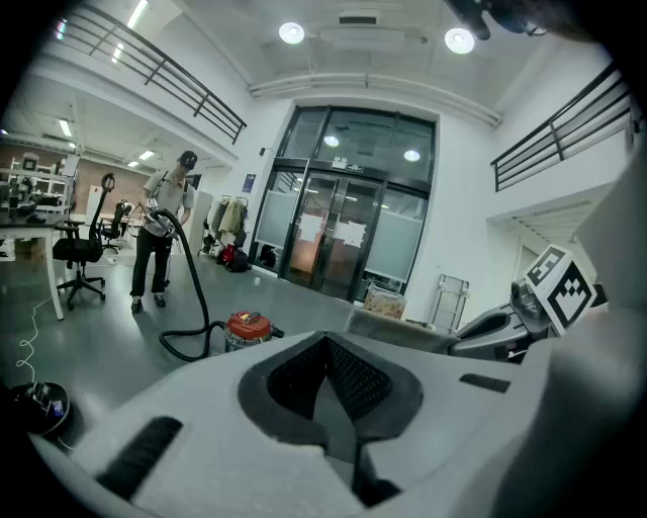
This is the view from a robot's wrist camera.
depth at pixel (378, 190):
9.4 feet
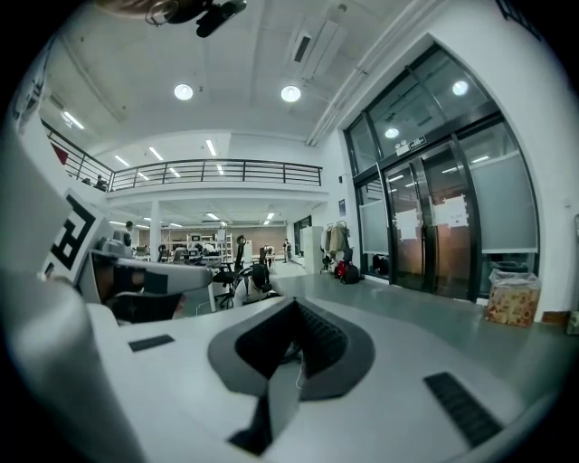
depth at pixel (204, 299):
7.3 feet
